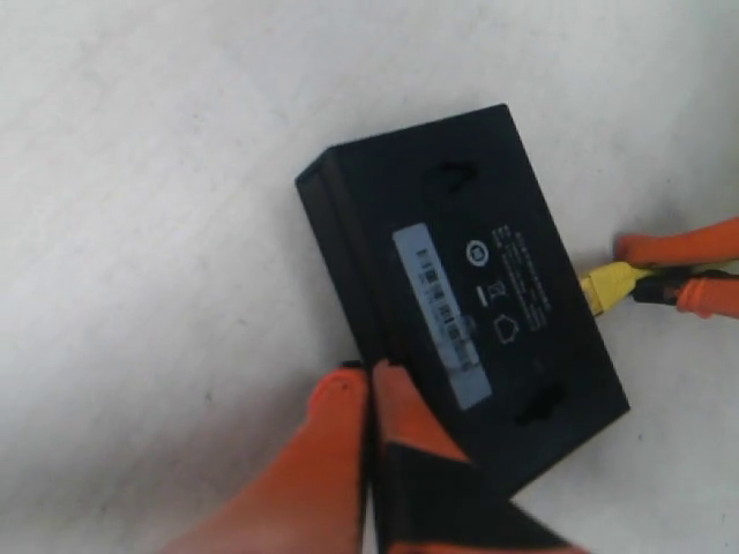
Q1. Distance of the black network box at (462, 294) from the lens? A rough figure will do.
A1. Around 13 centimeters.

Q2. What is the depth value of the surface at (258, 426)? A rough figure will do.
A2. Around 13 centimeters.

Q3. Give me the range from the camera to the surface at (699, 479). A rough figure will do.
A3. Around 19 centimeters.

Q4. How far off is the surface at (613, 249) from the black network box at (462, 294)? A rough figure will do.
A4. Around 9 centimeters.

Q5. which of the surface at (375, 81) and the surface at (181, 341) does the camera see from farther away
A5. The surface at (375, 81).

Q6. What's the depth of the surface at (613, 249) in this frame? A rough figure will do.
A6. Around 19 centimeters.

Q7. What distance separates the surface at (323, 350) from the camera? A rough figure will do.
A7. Around 14 centimeters.

